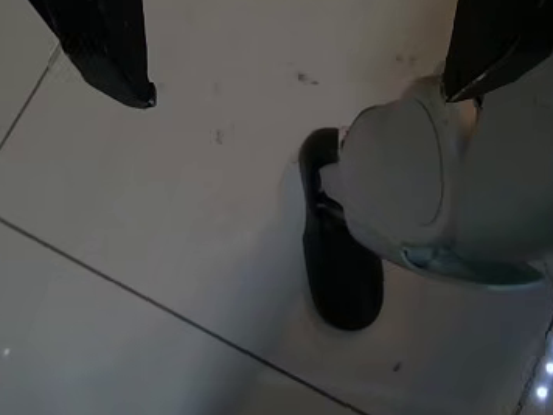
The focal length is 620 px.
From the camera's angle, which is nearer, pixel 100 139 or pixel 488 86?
pixel 488 86

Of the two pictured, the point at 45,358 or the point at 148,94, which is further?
the point at 45,358

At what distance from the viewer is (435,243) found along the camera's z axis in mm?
269

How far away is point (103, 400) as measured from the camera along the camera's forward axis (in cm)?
58.1

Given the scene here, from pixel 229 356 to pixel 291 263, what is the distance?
10.6cm

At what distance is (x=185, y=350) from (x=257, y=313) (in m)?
0.08

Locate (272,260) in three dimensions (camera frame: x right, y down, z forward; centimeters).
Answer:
(-0.4, 5.2, 60.5)

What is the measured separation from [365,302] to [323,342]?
0.181 feet

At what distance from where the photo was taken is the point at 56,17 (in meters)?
0.08

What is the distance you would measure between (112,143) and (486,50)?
0.57 meters

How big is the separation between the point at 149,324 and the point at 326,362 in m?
0.17

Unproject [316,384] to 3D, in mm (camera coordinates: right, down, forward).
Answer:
(36, 164, 583)

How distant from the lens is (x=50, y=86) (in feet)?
2.11

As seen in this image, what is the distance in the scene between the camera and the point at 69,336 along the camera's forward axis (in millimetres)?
593

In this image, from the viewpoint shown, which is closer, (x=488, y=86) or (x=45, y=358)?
(x=488, y=86)

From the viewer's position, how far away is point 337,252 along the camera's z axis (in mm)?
580

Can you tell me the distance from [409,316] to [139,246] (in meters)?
0.27

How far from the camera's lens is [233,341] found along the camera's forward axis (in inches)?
23.24

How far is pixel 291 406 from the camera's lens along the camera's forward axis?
57.9 cm

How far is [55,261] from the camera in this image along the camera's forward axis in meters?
0.61

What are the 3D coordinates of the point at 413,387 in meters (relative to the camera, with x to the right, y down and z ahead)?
(0.126, 0.166, 0.584)
